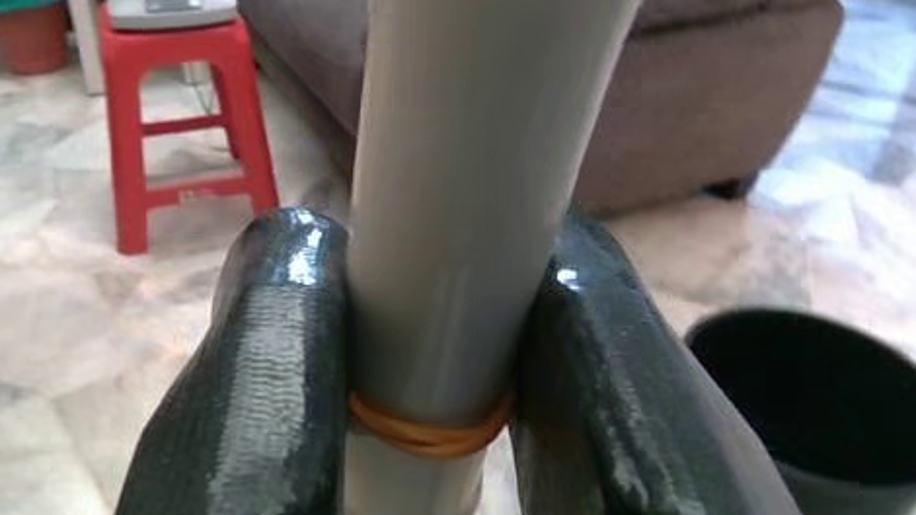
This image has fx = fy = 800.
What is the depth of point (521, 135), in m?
0.07
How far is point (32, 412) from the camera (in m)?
1.16
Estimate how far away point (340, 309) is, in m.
0.07
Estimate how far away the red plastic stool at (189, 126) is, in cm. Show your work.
Real size: about 26.5 cm
Edge pixels: (110, 133), (261, 120)
Apparent size = sqrt((261 - 110)^2 + (133 - 120)^2) = 152 px
Distance = focal length * real size / apparent size = 800 * 26.5 / 152 = 139.5 cm
